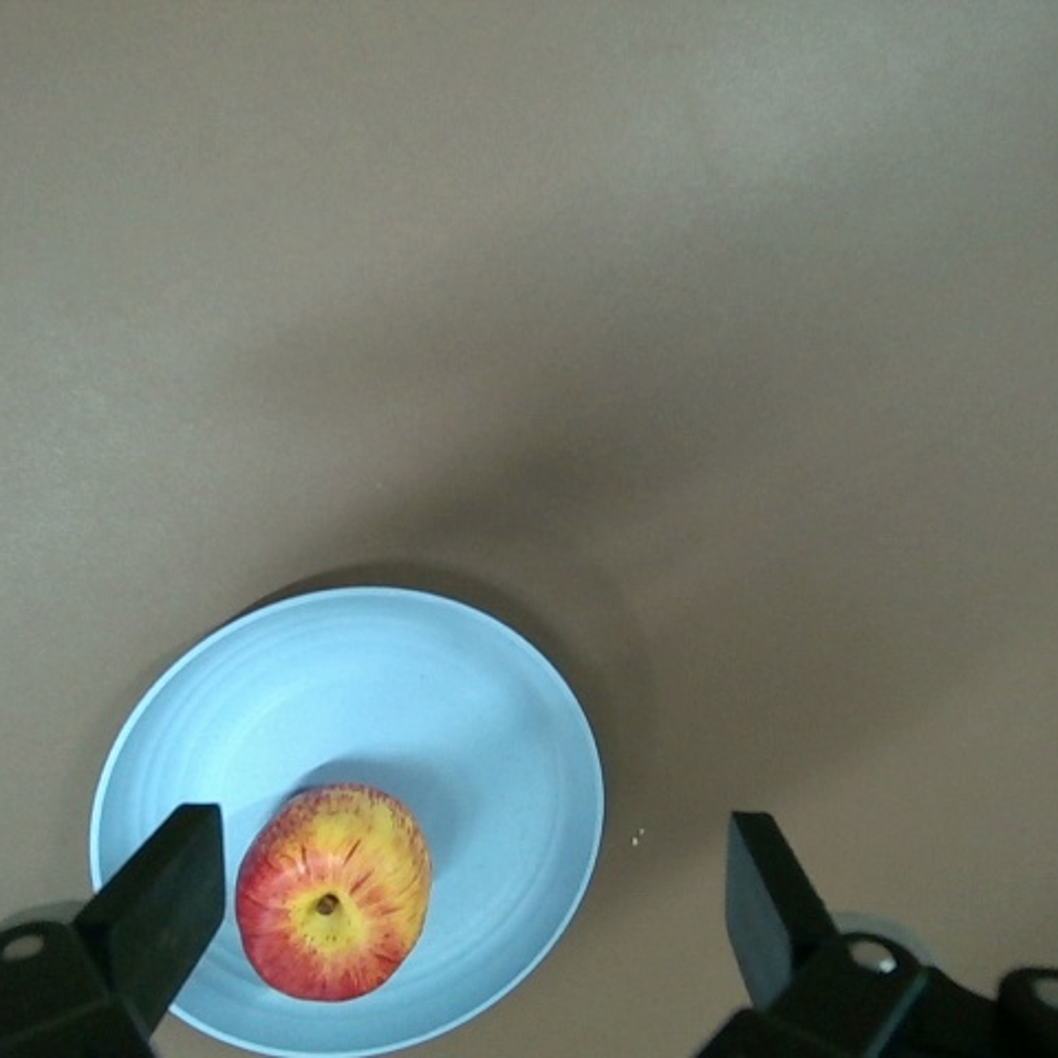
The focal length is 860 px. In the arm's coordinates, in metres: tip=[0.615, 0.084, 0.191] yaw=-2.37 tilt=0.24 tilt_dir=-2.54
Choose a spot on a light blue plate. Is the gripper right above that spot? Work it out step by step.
Light blue plate: at (457, 693)
Spot straight below the gripper: (397, 638)
Gap right in the image ≈ 0.024 m
Gap up in the image ≈ -0.026 m
Image right, in the arm's axes = (cos(yaw), sin(yaw)) = (cos(-2.37), sin(-2.37)) = (-0.717, -0.697)
Image up, in the arm's axes = (-sin(yaw), cos(yaw)) = (0.697, -0.717)
Move = gap right × image right + gap up × image up = 0.024 × (-0.717, -0.697) + (-0.026) × (0.697, -0.717) = (-0.035, 0.002) m
Target = tip + move = (0.615, 0.084) + (-0.035, 0.002) = (0.580, 0.086) m
Length of the move = √((-0.035)² + 0.002²) = 0.035 m
Lined up (within 0.02 m)? 0.035 ≥ 0.02, so no
